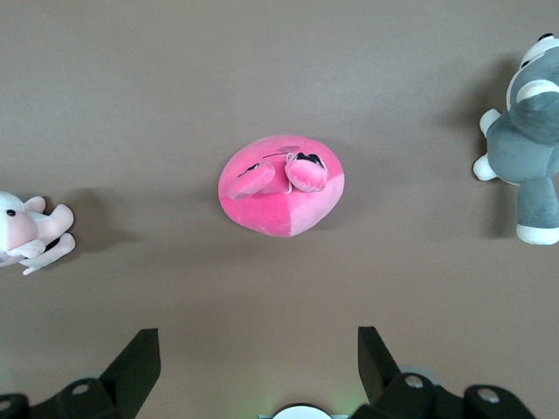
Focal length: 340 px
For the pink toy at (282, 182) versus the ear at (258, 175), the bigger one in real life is the pink toy.
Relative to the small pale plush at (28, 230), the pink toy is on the right in the image.
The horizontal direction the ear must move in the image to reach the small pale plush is left.
